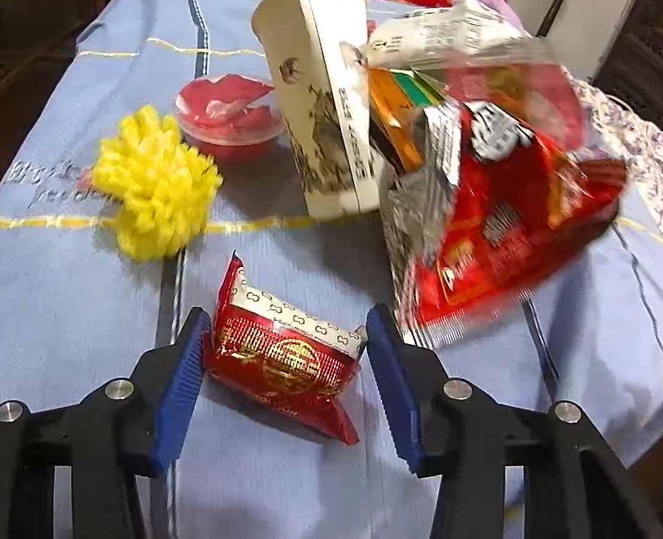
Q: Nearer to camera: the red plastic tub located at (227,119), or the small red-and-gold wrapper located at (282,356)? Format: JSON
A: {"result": "small red-and-gold wrapper"}
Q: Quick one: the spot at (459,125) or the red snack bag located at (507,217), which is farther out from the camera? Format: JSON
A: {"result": "red snack bag located at (507,217)"}
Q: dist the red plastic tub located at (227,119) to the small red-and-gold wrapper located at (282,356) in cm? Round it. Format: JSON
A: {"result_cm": 11}
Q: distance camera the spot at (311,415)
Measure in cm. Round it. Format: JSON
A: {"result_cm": 11}
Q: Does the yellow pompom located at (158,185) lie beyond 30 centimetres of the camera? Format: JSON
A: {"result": false}
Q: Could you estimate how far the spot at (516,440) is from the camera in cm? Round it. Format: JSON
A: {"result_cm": 7}
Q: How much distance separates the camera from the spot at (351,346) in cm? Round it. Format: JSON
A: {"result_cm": 12}
